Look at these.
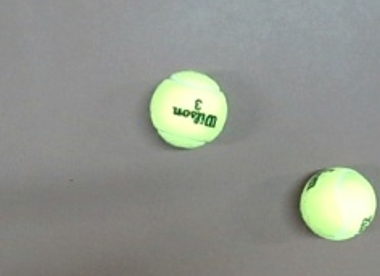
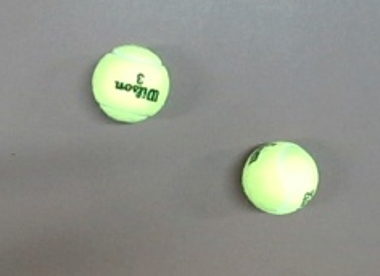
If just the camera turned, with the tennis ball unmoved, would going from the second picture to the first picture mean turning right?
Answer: No.
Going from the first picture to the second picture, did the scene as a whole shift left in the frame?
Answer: Yes.
